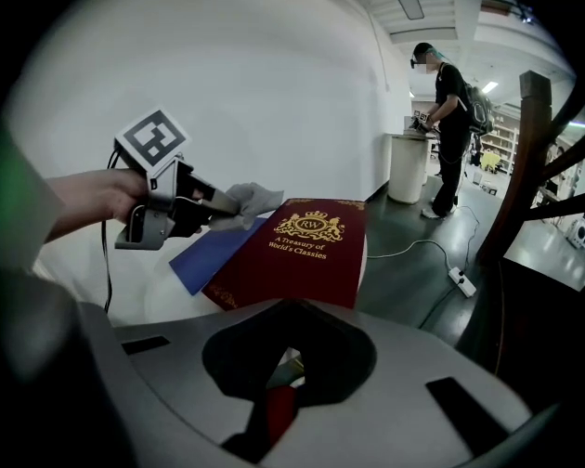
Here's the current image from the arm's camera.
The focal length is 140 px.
Work out how far the red book at pixel (292, 253) is from the camera's viewpoint. I need it in centimeters.
=> 16.2 cm
how far is the spot at (195, 265) from the red book at pixel (292, 253) in real life
I need it in centimeters.
=> 20.3 cm
Can you estimate how far the spot at (239, 127) is from the spot at (315, 126) (centimeters)?
=> 44.7 cm
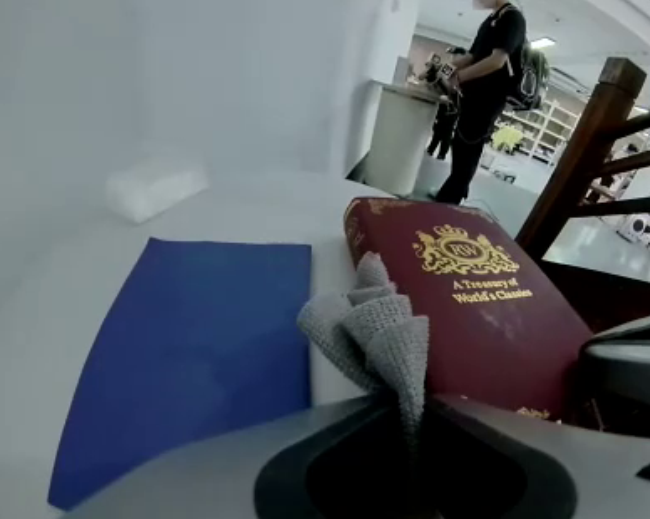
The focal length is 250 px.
Work out how far the blue sheet at pixel (191, 355) is from the camera's viewpoint. I need it in centimeters.
=> 15.0 cm
how far is the blue sheet at pixel (191, 355) from the spot at (629, 238) in real life
I need it in centimeters.
=> 431.8 cm
Can you estimate how far the spot at (483, 37) is from the cloth at pixel (366, 327) (centimeters)?
=> 168.7 cm
